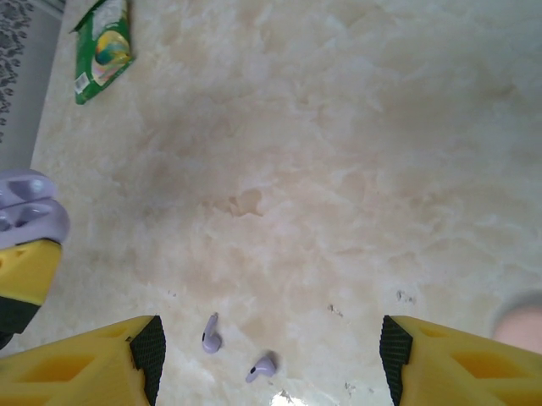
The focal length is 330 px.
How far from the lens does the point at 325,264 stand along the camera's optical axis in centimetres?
26.8

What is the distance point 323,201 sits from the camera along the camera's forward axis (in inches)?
10.97

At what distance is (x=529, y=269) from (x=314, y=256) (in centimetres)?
14.2

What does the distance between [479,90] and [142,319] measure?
0.253 m

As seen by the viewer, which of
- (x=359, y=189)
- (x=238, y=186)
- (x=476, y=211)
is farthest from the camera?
(x=238, y=186)

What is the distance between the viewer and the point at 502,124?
0.714ft

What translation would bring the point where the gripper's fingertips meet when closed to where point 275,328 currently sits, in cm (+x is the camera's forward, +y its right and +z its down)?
(18.8, 0.3, 6.8)

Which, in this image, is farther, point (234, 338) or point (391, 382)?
point (234, 338)

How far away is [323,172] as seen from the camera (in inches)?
11.14

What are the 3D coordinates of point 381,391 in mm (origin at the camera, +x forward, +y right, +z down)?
(229, 76, 128)

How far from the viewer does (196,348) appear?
1.059ft

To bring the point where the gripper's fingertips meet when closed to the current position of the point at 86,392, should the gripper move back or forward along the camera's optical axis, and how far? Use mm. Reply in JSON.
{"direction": "back", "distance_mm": 35}

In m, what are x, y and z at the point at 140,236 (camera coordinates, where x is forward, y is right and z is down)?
(0.401, -0.158, 0.036)

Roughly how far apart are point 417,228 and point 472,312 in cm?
6.2

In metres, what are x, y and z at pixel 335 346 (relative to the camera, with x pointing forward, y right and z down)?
(0.251, 0.049, 0.106)

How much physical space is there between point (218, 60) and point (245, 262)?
0.233m

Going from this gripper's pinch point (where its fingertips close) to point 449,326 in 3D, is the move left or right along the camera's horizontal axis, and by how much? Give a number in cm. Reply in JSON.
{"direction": "right", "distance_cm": 11.5}

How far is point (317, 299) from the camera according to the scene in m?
0.266

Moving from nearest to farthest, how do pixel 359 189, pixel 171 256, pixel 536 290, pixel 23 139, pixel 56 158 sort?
pixel 536 290 → pixel 359 189 → pixel 171 256 → pixel 56 158 → pixel 23 139

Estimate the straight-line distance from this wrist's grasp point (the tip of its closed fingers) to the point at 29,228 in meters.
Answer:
0.167

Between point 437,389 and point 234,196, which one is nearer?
point 437,389

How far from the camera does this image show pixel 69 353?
0.070 metres

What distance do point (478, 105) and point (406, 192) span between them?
0.248 feet

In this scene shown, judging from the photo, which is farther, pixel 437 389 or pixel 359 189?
pixel 359 189

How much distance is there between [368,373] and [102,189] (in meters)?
0.409

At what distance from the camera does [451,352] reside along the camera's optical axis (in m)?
0.069

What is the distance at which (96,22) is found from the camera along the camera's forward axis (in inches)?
19.71
